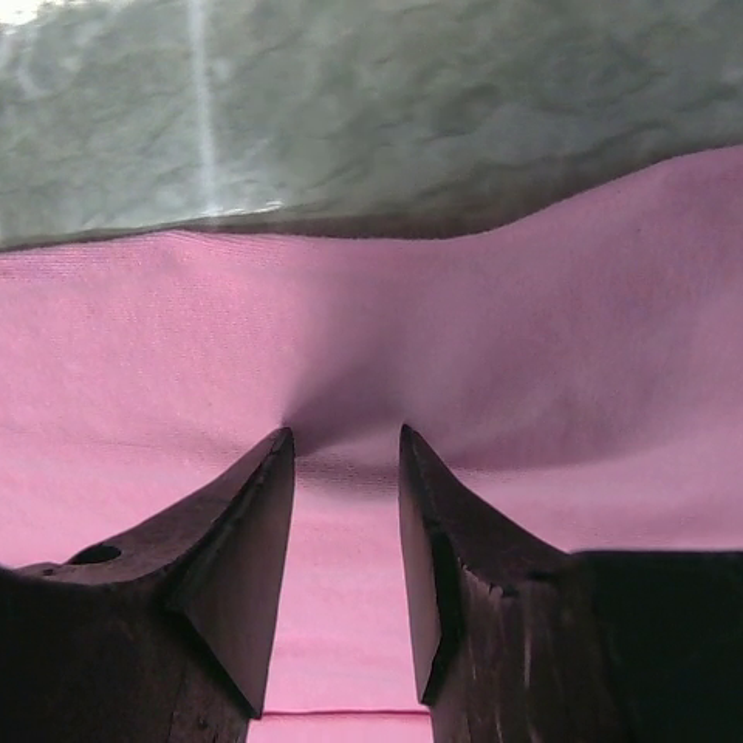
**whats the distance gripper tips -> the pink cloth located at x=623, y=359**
66 mm.

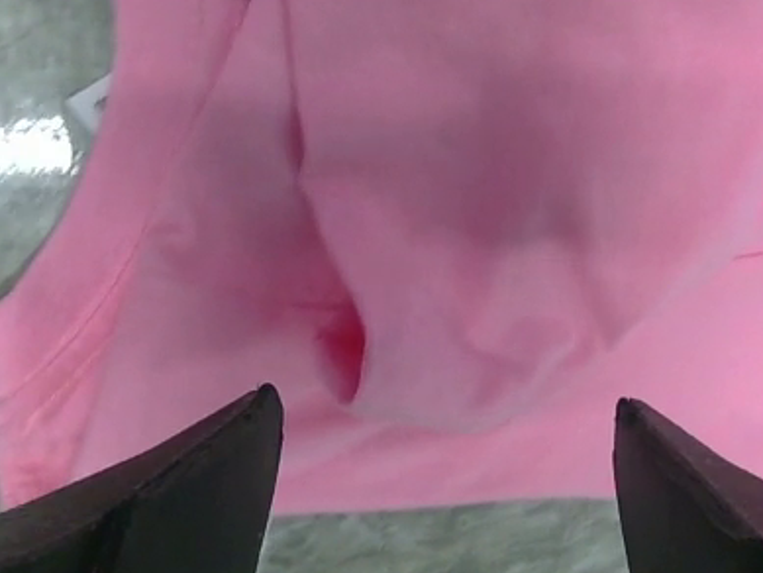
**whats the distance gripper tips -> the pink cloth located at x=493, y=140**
78 mm.

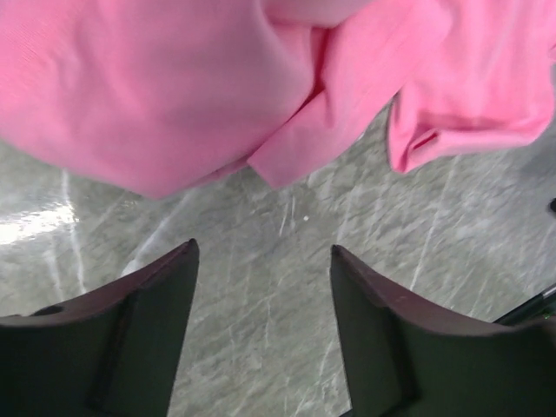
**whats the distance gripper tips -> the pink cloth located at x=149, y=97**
92 mm.

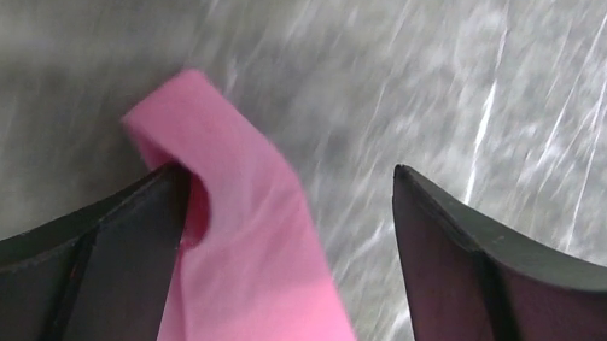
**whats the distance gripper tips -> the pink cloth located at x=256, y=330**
78 mm.

